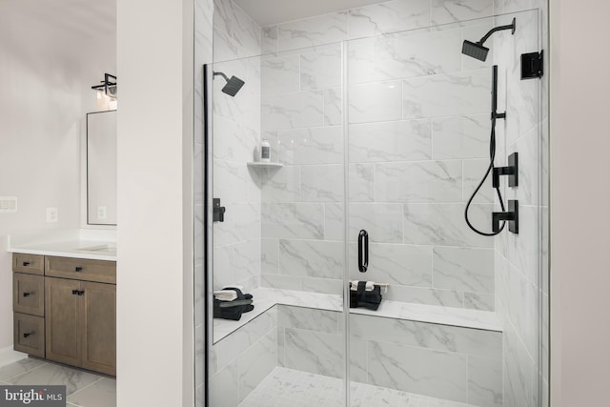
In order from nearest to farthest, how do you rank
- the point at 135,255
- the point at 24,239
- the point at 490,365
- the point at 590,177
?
the point at 590,177
the point at 490,365
the point at 135,255
the point at 24,239

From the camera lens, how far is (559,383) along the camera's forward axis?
1.11 metres

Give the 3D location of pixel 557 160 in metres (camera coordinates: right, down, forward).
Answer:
(0.80, -0.14, 1.12)

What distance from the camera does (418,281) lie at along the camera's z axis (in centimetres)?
153

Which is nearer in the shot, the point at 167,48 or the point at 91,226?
the point at 167,48

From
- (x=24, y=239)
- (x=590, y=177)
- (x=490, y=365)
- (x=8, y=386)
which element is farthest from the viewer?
(x=24, y=239)

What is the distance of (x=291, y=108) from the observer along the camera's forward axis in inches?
64.4

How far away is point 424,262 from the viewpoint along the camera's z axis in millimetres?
1516

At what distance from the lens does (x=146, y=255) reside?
65.7 inches

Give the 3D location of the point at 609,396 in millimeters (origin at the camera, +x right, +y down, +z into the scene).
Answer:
(923, 587, 1070)

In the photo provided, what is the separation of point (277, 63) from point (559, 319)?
4.86 ft

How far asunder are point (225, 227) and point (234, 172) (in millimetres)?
273

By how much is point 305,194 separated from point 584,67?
3.55 ft

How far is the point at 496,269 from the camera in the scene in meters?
1.42

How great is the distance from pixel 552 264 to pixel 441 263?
0.40 meters

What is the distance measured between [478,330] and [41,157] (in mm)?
3379

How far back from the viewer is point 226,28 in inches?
89.5

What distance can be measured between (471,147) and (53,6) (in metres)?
3.20

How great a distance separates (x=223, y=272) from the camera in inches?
68.8

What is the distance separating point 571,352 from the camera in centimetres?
110

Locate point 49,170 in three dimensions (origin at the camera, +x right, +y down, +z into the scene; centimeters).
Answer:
(-217, -28, 299)

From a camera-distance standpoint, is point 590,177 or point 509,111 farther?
point 509,111

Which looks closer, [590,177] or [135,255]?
[590,177]
